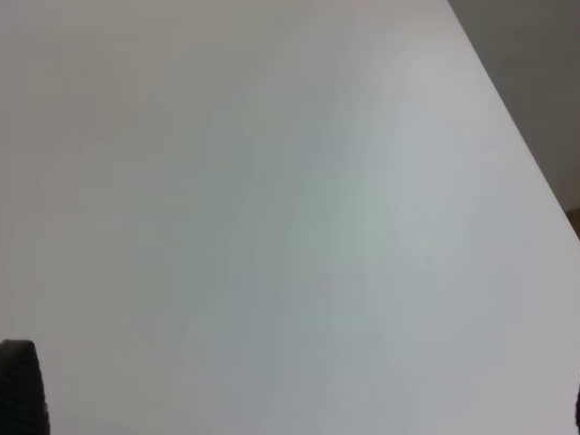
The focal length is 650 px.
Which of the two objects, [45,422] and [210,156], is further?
[210,156]

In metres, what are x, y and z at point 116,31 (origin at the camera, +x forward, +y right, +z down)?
(0.552, -0.144, -0.155)

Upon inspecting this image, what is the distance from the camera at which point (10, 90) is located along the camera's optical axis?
19.73 inches

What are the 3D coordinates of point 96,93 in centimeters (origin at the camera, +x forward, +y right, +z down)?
(50.2, -14.7, -9.4)

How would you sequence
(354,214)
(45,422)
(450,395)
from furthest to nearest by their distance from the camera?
(354,214) → (450,395) → (45,422)

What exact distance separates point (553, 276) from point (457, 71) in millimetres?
207

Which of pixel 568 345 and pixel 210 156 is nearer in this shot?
pixel 568 345

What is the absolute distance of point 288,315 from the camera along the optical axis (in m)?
0.382

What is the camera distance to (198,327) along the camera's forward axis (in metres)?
0.374

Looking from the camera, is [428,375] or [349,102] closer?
[428,375]

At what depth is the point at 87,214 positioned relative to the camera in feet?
1.396

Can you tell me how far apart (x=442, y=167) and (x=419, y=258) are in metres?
0.086

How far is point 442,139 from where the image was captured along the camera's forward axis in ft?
1.591

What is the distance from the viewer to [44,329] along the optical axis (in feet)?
1.216

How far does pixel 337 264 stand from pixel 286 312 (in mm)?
48

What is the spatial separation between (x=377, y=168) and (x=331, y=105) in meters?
0.074

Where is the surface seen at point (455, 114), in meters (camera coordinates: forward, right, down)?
(0.503, 0.128, -0.080)

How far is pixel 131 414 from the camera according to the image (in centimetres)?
34.1

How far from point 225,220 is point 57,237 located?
10.5 cm

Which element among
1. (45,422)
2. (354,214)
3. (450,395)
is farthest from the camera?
(354,214)

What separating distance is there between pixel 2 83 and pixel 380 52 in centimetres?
30.0

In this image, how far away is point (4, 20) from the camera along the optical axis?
556 millimetres

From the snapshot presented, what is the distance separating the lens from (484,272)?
40.6cm
